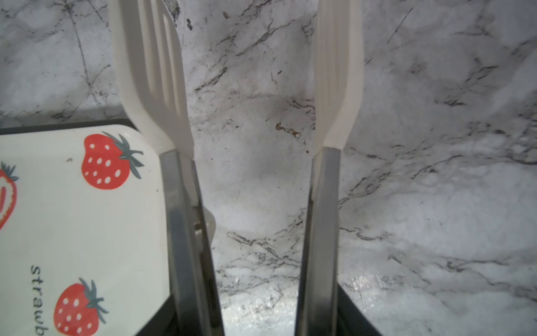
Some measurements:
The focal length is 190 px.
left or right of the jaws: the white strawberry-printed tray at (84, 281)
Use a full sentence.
In this image, the white strawberry-printed tray at (84, 281) sits on the gripper's left.
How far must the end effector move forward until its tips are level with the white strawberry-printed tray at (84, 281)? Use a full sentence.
Looking down the gripper's axis, the fingertips are behind the white strawberry-printed tray at (84, 281) by 47 millimeters.
